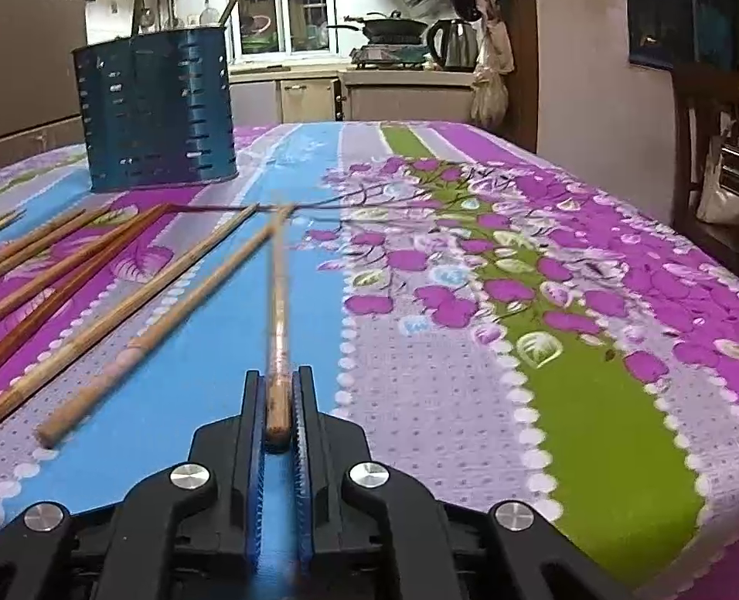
Query: is the spot at pixel (38, 568) more distant from the lens than the spot at pixel (675, 250)
True or false?
Result: False.
Query: is the spot at pixel (376, 3) more distant from the lens than the spot at pixel (514, 73)
True or false?
Result: True.
Query: is the spot at pixel (604, 409) more distant from the lens than the spot at pixel (43, 274)
True or false?
Result: False.
Query: Depth reading at the spot at pixel (548, 369)? Roughly is fine. Answer in a sentence.
Result: Its depth is about 6 in.
